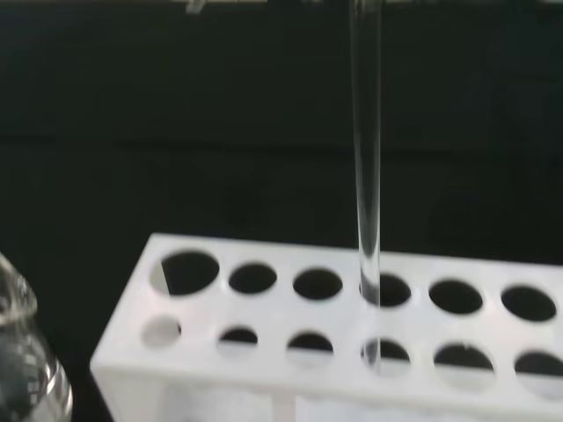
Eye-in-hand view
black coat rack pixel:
not in this picture
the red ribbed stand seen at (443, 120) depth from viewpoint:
no red ribbed stand in this image
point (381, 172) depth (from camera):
42.9 centimetres
